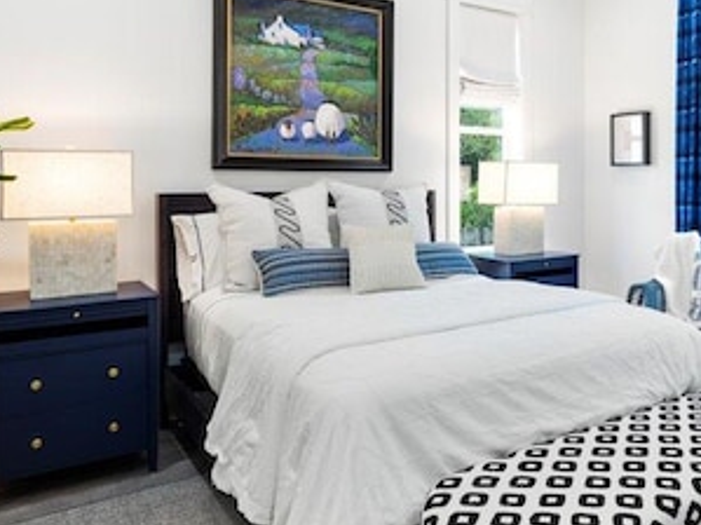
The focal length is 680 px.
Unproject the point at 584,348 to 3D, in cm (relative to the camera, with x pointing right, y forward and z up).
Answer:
(75, 210, -27)

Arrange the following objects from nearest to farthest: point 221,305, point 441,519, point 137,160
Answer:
point 441,519 → point 221,305 → point 137,160

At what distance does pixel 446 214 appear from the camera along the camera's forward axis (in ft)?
14.2

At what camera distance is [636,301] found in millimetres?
3595

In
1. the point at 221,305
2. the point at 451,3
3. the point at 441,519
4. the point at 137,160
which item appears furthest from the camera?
the point at 451,3

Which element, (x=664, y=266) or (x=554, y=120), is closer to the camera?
(x=664, y=266)

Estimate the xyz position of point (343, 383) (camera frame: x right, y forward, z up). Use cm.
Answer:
(0, 187, -31)

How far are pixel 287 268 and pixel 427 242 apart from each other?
94cm

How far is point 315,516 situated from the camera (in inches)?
70.3

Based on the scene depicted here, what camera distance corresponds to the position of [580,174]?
4.84 m

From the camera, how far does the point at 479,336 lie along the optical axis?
7.12 ft

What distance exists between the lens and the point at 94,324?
302cm

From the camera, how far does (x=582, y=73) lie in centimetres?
476

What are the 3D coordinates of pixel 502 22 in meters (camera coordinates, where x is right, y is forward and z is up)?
(1.05, 4.43, 1.66)

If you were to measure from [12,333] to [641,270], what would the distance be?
11.8 ft

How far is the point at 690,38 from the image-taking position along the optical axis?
3.80 m

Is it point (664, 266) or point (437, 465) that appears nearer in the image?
point (437, 465)

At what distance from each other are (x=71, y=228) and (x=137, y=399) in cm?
75

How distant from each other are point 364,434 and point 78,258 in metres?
1.78

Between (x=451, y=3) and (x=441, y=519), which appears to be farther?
(x=451, y=3)

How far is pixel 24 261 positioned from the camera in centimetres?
338

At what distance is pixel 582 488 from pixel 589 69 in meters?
3.85

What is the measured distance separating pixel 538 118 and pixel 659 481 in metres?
3.41
